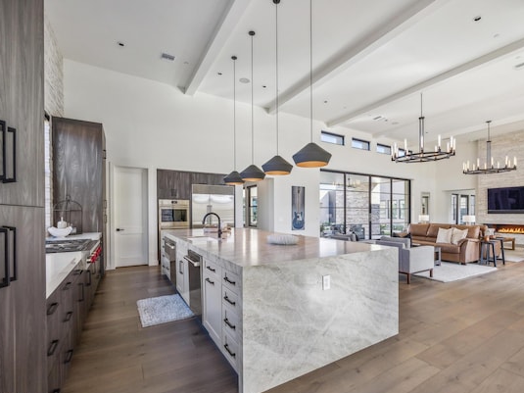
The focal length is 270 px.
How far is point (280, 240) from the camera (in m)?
2.920
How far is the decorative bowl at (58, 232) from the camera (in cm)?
354.9
